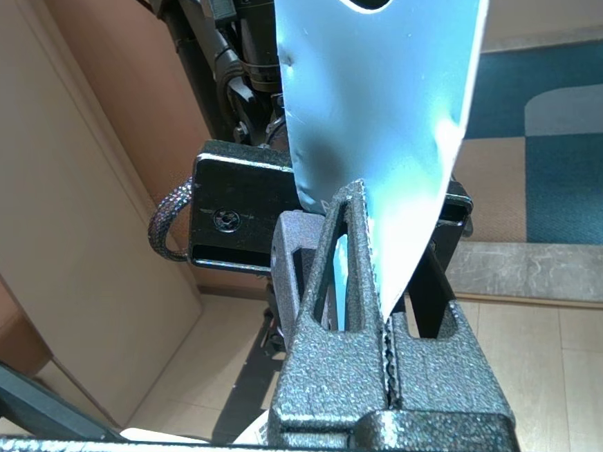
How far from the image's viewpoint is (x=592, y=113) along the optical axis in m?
1.779

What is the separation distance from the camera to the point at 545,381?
3.287 ft

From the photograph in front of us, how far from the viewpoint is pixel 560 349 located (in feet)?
3.443

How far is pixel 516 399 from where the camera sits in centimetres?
99.6

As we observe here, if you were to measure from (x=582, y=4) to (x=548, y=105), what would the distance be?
0.833 metres

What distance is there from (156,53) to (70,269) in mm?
547

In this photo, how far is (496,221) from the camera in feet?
4.802

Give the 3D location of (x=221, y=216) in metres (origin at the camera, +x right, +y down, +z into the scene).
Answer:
(-0.034, -0.004, 0.193)

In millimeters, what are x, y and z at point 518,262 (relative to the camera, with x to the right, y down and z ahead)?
(640, 107, 1289)

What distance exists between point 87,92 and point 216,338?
30.84 inches

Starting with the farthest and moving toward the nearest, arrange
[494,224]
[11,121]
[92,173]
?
[494,224] > [92,173] > [11,121]

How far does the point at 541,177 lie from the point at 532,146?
232 millimetres

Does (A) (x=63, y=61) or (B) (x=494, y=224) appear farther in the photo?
(B) (x=494, y=224)

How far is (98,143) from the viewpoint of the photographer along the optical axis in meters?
1.150

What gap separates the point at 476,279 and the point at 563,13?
6.309 ft

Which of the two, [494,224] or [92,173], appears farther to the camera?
[494,224]

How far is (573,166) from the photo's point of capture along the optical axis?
1559 mm

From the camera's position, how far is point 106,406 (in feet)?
3.902

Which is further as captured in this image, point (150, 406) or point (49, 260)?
point (150, 406)

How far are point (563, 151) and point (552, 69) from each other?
831 mm

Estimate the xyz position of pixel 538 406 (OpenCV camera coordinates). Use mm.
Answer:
(525, 401, 967)

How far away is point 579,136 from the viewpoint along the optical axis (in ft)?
5.538

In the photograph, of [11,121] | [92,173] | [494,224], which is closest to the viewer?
[11,121]
